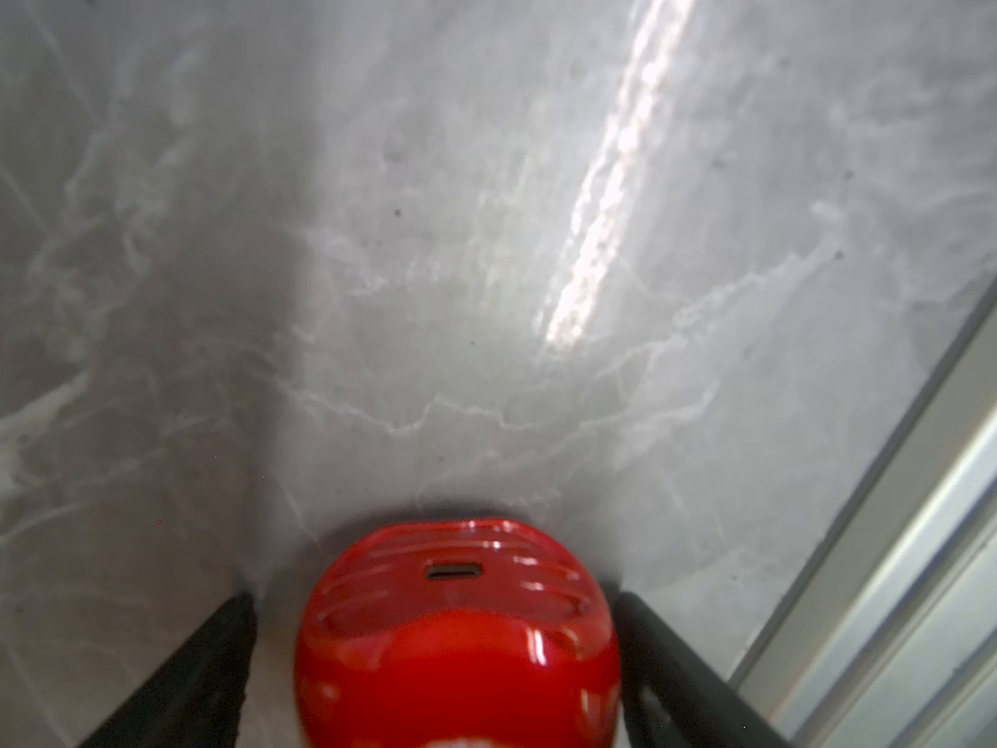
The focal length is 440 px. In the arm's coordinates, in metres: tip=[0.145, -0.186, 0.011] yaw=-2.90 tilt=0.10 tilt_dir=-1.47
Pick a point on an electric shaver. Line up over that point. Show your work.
Electric shaver: at (455, 637)
Going straight down, the gripper lands at: (435, 611)
Error right in the image ≈ 0.002 m
Error up in the image ≈ 0.024 m, ignoring height (the point only appears below the landing spot because of the viewpoint)
Image right, in the arm's axes = (cos(yaw), sin(yaw)) = (cos(-2.90), sin(-2.90)) = (-0.971, -0.239)
Image up, in the arm's axes = (-sin(yaw), cos(yaw)) = (0.239, -0.971)
Move = error right × image right + error up × image up = 0.002 × (-0.971, -0.239) + 0.024 × (0.239, -0.971) = (0.004, -0.024) m
Target = tip + move = (0.145, -0.186) + (0.004, -0.024) = (0.149, -0.210) m
Length of the move = √(0.004² + (-0.024)²) = 0.024 m
Already lined up (within 0.02 m)? 0.024 ≥ 0.02, so no
